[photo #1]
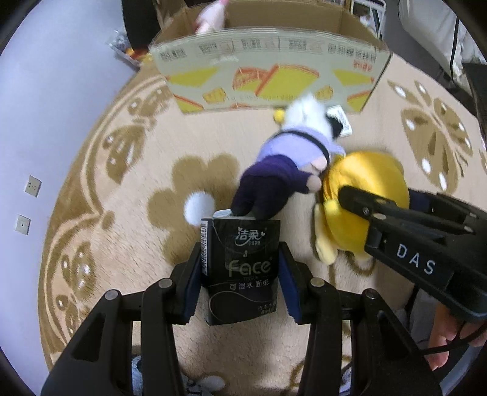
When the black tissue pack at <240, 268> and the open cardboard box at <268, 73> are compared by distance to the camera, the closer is the black tissue pack.
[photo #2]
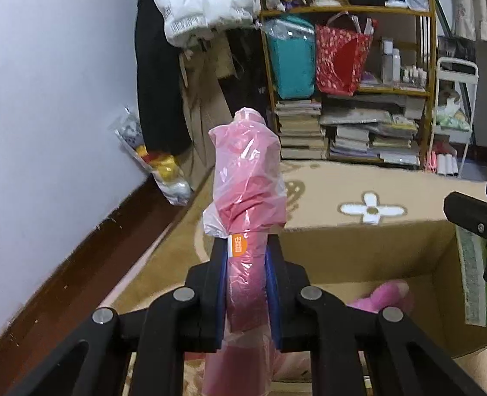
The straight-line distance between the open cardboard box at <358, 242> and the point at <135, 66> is one hundred eighteen centimetres.
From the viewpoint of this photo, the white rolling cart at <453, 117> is eighty centimetres away.
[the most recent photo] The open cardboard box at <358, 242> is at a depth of twenty-five centimetres.
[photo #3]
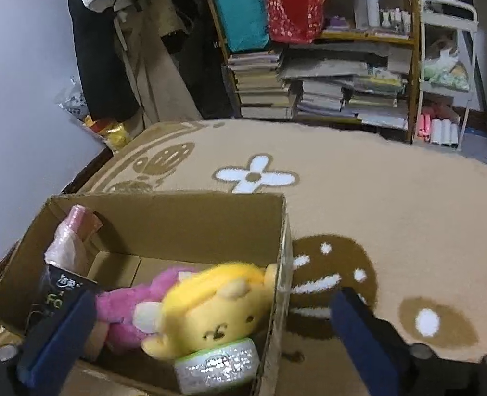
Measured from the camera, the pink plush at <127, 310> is twenty-two centimetres away.
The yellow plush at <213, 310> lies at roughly nineteen centimetres from the camera.
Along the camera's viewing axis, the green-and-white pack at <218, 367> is sixteen centimetres out.
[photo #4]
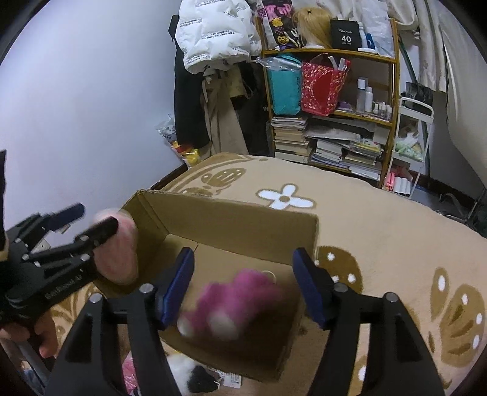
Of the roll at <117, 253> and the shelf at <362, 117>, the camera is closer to the roll.
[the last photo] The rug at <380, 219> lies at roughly twenty-eight centimetres from the camera.
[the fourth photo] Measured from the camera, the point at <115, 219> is sixteen centimetres away.
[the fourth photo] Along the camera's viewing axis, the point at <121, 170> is ninety-six centimetres out.
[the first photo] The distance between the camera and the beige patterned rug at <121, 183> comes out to twenty centimetres.
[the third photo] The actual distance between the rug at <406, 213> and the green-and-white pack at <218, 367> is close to twenty-seven centimetres.
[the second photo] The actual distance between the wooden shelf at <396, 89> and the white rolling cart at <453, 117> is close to twenty-eight centimetres.
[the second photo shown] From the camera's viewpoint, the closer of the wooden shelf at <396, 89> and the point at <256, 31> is the wooden shelf at <396, 89>.
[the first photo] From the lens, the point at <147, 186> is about nineteen centimetres away.
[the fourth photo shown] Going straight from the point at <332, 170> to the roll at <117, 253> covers one hundred eight centimetres.
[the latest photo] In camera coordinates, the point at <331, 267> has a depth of twenty-three centimetres.
